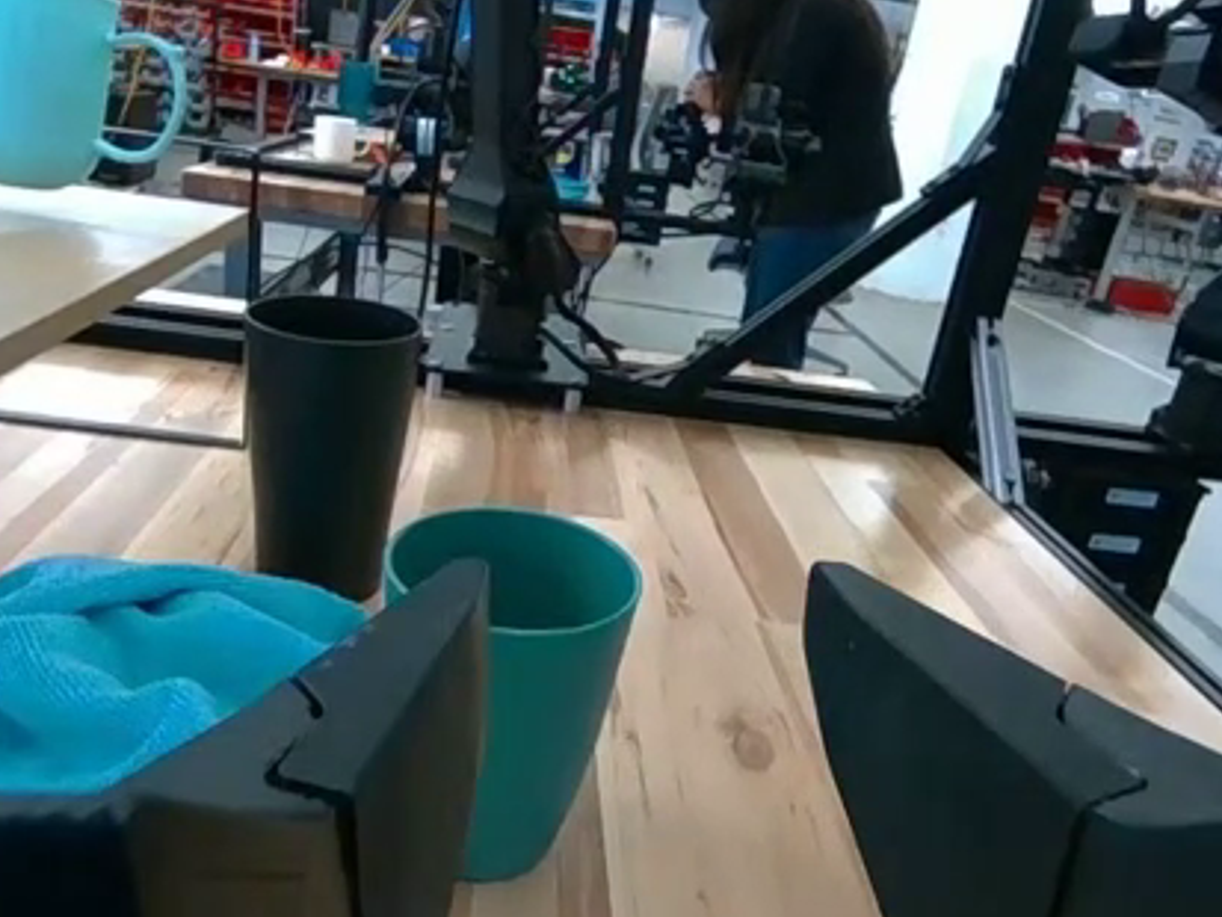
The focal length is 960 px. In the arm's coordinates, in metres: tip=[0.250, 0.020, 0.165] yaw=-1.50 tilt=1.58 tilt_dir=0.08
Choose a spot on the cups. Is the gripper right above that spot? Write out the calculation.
Cups: pixel (516, 675)
Spot straight below the gripper: below the image
Offset right in the image ≈ -0.016 m
Offset up in the image ≈ 0.132 m
Image right, in the arm's axes = (cos(yaw), sin(yaw)) = (cos(-1.50), sin(-1.50)) = (0.071, -0.997)
Image up, in the arm's axes = (-sin(yaw), cos(yaw)) = (0.997, 0.071)
Move = offset right * image right + offset up * image up = -0.016 * (0.071, -0.997) + 0.132 * (0.997, 0.071) = (0.130, 0.025) m
Goal = tip + move = (0.250, 0.020) + (0.130, 0.025) = (0.380, 0.045) m
Length of the move = sqrt(0.130^2 + 0.025^2) = 0.132 m
Lined up (within 0.02 m)? 0.132 >= 0.02, so no
